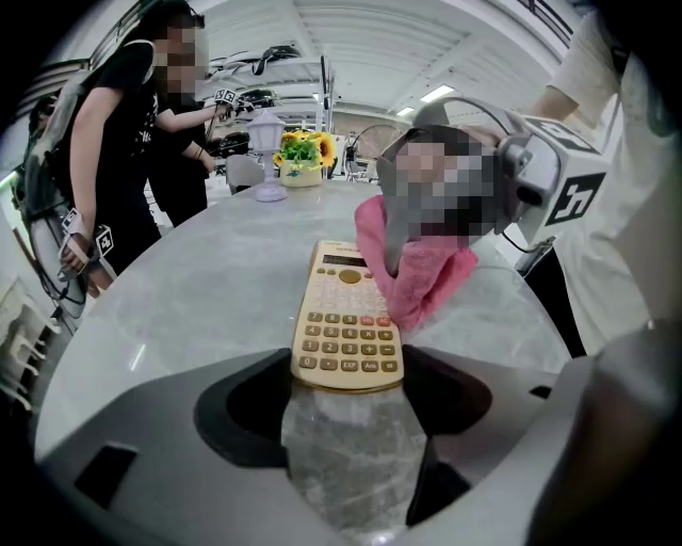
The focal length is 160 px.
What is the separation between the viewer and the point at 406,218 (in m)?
0.112

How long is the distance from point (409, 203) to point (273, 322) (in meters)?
0.141

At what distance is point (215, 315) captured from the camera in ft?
0.381

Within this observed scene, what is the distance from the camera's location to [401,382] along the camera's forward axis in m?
0.087

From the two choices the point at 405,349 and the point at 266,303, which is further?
the point at 266,303

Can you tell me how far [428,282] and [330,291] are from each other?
7.6 cm

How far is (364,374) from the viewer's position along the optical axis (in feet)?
0.278

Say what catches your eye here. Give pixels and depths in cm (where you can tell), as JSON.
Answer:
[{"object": "standing person", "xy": [107, 180]}, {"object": "beige calculator", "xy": [345, 315], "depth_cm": 11.4}]

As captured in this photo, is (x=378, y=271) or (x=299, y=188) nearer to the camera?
(x=378, y=271)

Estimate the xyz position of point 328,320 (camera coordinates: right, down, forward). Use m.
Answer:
(-0.011, 0.035, 0.109)

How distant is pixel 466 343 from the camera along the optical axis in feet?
0.393

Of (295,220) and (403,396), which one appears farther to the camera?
(295,220)

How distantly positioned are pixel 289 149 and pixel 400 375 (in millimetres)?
494

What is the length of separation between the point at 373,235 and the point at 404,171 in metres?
0.073

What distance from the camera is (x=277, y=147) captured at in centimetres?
27.1

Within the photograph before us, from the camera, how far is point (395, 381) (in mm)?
83

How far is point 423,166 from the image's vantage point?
3.99 inches

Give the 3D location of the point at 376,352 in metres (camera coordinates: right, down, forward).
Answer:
(0.020, 0.052, 0.096)
